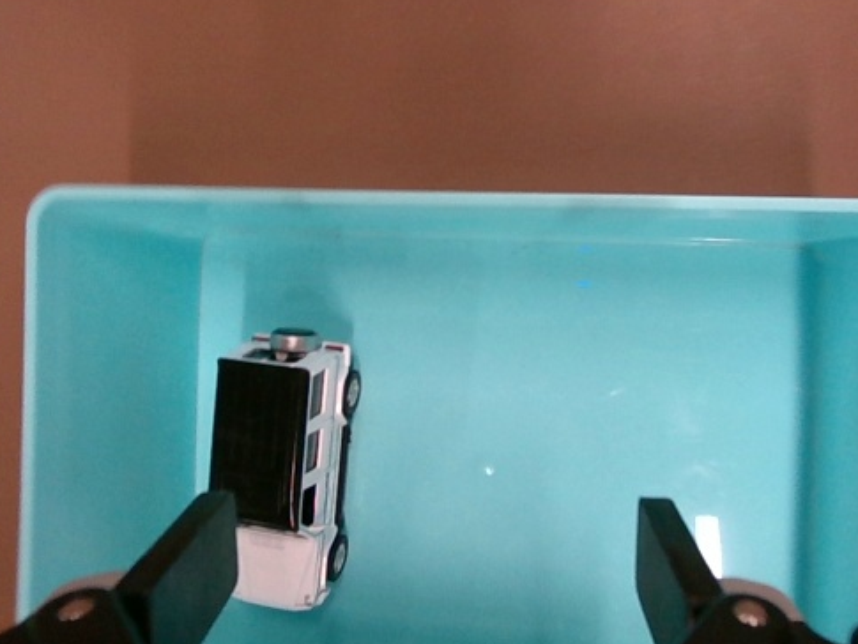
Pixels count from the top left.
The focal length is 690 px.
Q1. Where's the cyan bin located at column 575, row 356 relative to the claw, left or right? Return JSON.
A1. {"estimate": "right"}

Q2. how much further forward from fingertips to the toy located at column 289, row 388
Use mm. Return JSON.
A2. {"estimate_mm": 103}

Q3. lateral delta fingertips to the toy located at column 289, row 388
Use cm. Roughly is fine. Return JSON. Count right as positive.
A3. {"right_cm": -7}

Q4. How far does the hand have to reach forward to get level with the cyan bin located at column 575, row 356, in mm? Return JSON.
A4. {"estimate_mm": 129}

